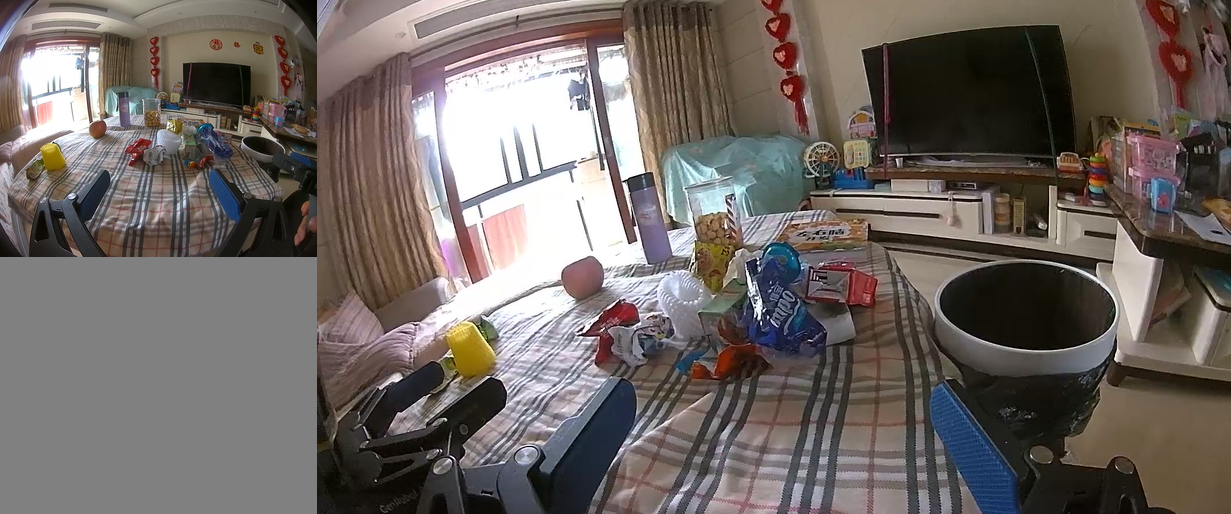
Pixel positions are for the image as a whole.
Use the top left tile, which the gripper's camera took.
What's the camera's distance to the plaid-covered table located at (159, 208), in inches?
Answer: 7.8 inches
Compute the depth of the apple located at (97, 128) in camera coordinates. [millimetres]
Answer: 516 millimetres
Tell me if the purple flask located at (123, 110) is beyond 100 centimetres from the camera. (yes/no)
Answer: no
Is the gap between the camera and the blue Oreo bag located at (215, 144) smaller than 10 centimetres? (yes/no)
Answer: no
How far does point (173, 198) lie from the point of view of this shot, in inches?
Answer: 8.7 inches
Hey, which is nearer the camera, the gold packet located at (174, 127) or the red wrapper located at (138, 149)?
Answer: the red wrapper
